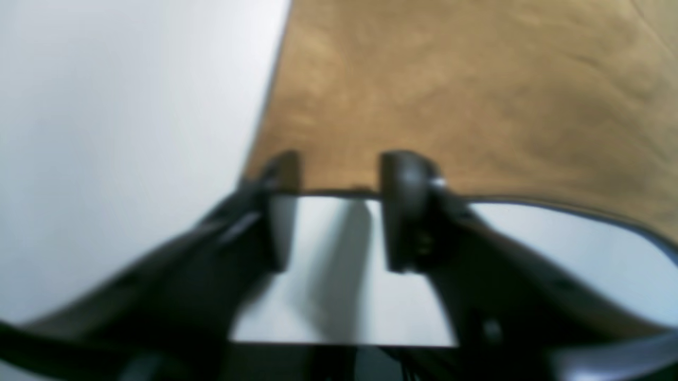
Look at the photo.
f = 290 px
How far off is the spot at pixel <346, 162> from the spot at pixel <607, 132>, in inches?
6.7 inches.
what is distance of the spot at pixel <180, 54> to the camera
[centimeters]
10.4 centimeters.
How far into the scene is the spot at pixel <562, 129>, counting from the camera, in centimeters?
16.4 centimeters.
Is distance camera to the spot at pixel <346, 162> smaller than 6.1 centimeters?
No.
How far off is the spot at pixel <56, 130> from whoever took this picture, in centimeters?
9.4 centimeters.
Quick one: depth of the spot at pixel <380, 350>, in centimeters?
13.0 centimeters.
